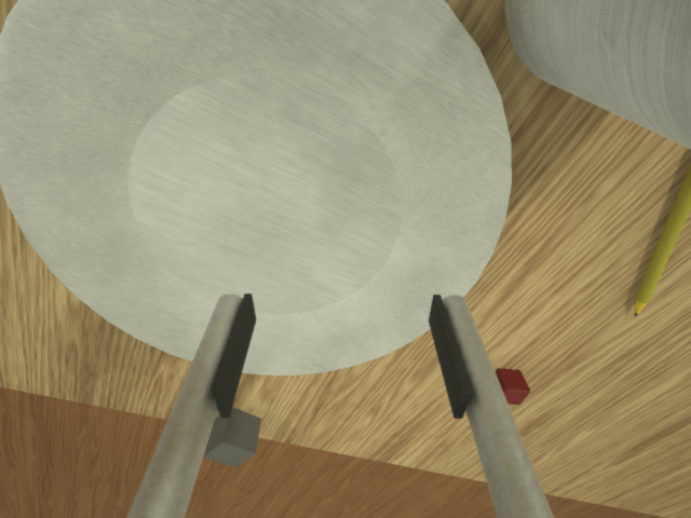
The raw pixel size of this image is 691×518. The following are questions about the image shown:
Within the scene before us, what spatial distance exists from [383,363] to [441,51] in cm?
21.8

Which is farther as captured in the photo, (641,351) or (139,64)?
(641,351)

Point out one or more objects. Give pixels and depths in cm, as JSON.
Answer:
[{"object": "cube", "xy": [233, 438], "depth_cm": 30.3}, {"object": "block", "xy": [513, 385], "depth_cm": 28.6}, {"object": "plate", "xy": [255, 166], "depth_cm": 18.6}, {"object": "pen", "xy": [665, 244], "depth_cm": 22.1}]

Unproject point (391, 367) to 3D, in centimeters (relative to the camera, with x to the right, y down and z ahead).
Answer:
(3.7, 8.6, 29.4)

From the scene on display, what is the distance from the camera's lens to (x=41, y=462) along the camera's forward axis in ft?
6.84

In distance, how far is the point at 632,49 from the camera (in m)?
0.09

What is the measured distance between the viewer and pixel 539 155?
19.2cm

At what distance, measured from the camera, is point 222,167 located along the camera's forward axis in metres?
0.19

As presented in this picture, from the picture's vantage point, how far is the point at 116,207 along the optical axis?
0.20m

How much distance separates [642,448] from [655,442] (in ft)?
0.04

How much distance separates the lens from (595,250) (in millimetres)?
230

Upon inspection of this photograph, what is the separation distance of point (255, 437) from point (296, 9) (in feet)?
1.02

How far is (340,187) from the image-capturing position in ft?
0.64

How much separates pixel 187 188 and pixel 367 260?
108mm

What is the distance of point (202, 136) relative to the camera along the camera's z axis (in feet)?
0.58

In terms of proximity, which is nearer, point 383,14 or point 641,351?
point 383,14

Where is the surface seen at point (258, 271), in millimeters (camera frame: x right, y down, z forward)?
(-53, 8, 226)

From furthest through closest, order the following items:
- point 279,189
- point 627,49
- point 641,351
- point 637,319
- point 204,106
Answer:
point 641,351
point 637,319
point 279,189
point 204,106
point 627,49
